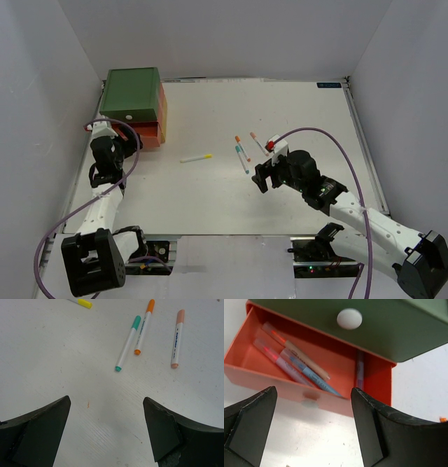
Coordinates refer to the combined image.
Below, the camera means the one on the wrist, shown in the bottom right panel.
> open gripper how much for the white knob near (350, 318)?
21 millimetres
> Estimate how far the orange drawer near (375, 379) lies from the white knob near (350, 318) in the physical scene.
118 millimetres
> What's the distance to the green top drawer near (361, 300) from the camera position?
120 millimetres
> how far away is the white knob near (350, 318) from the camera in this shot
131 millimetres
